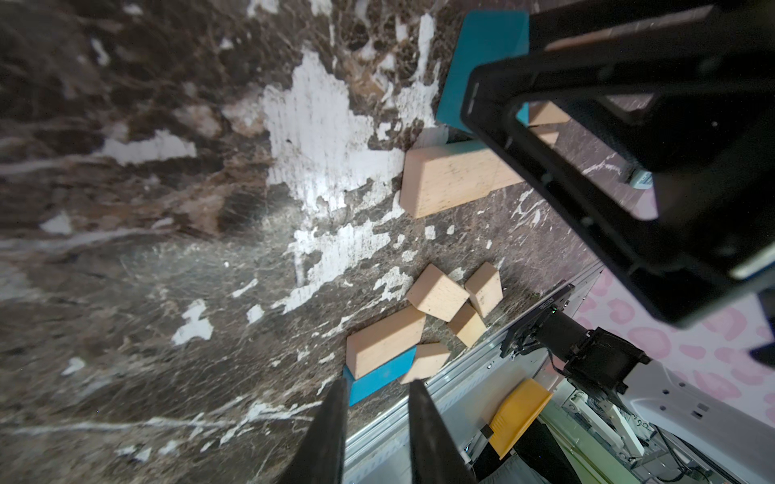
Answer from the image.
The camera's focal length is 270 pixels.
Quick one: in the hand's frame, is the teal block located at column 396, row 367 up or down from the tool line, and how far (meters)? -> 0.090 m down.
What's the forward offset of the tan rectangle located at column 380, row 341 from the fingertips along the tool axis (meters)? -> Approximately 0.070 m.
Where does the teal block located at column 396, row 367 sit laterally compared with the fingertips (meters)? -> 0.014 m to the right.
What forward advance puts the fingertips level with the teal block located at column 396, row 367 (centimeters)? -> Approximately 8.5 cm.
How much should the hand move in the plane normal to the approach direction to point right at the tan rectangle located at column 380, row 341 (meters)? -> 0.001 m to the right; 0.048 m down.
